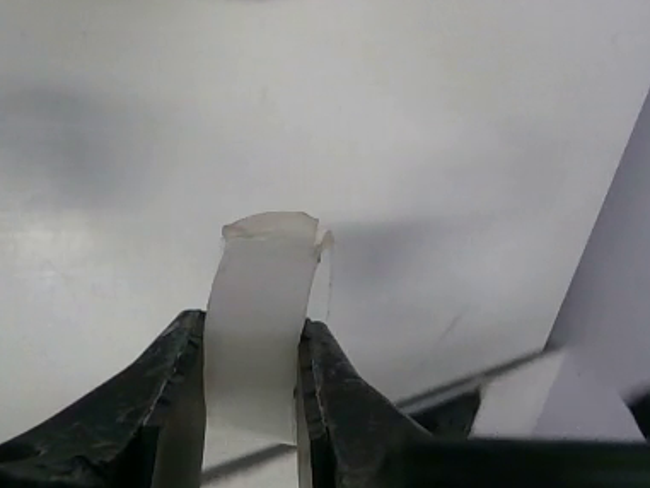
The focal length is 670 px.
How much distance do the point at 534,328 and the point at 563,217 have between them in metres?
0.137

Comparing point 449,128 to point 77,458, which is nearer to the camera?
point 77,458

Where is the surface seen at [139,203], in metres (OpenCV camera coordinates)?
(-0.088, -0.019, 0.313)

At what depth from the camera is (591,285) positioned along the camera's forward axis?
2.602 feet

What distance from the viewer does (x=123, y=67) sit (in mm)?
280

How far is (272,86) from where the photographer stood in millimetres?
344

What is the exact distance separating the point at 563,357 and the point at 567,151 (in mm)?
307

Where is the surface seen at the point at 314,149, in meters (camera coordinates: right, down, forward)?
(-0.006, -0.054, 0.384)

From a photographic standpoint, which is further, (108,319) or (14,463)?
(108,319)

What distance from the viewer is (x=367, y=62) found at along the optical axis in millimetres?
386

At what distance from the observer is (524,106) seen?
1.751 feet

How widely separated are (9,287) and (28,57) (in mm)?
99

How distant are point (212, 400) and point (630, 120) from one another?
2.200ft

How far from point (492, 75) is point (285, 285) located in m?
0.392

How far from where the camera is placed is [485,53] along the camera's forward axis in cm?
46.7

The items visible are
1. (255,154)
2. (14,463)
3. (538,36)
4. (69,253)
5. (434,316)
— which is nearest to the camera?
(14,463)

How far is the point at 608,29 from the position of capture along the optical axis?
0.582m

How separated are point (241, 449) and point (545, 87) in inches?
14.31

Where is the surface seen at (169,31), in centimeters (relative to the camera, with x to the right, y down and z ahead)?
(-6.8, -9.3, 28.9)

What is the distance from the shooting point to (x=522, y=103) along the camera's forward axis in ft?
1.736

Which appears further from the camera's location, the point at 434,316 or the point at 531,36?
the point at 434,316

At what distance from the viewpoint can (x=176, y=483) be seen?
10.5 centimetres

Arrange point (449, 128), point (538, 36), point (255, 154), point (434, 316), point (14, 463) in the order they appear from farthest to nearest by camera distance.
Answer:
point (434, 316), point (538, 36), point (449, 128), point (255, 154), point (14, 463)
